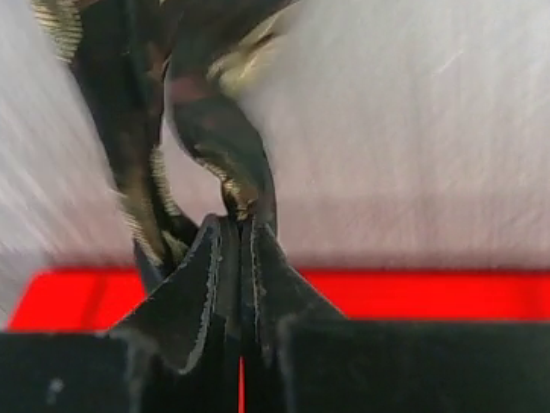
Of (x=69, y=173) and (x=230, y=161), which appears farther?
(x=69, y=173)

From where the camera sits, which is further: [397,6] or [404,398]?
[397,6]

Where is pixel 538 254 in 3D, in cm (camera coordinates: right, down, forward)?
(9.7, 1.7, 22.6)

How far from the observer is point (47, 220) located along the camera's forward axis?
0.250 m

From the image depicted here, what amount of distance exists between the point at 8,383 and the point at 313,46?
14.1cm

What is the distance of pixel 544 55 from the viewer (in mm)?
153

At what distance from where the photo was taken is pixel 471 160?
0.189 meters

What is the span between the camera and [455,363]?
0.034 m

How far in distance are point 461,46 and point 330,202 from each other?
0.079m

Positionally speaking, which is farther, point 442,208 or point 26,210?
point 26,210

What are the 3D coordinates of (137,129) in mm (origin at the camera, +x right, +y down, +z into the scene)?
(-37, -21, 157)

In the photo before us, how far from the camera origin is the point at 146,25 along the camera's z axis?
0.455 feet

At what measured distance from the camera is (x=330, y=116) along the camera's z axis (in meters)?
0.180

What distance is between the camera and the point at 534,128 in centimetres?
17.5

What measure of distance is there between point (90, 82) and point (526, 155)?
5.13 inches

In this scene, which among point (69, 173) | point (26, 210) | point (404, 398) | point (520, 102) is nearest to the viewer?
point (404, 398)

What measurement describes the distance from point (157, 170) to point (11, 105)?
0.064m

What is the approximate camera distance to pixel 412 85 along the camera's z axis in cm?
16.7

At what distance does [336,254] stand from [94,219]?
0.327 ft

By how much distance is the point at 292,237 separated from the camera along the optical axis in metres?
0.236

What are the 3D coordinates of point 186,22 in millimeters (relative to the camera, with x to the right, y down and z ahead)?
(-22, -46, 146)

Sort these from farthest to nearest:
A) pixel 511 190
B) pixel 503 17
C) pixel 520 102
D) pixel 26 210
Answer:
pixel 26 210 → pixel 511 190 → pixel 520 102 → pixel 503 17

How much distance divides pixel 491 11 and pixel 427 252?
0.111 meters
